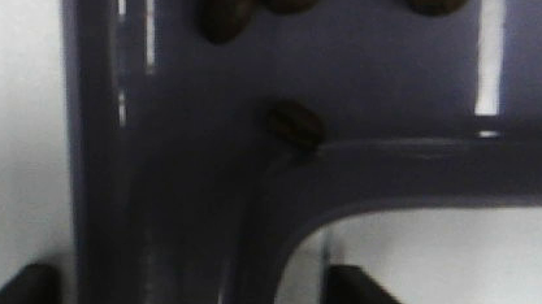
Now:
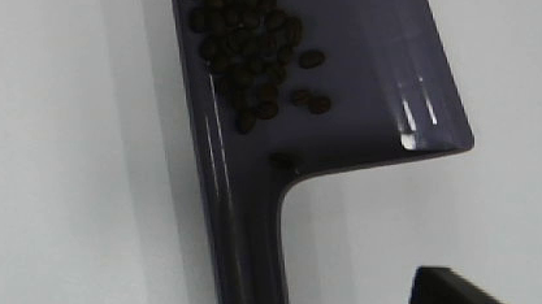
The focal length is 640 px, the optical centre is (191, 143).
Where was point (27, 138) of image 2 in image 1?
out of view
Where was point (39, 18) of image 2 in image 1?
out of view
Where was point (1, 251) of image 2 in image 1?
out of view
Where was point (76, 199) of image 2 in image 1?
out of view
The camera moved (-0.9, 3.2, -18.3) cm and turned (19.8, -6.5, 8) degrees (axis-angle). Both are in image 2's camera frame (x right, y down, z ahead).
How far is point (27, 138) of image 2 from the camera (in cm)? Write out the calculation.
Match in image 1: out of view, so can't triangulate
Depth by eye ≈ 28.4 cm
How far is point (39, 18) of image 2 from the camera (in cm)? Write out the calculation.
Match in image 1: out of view, so can't triangulate
Depth by eye ≈ 28.0 cm
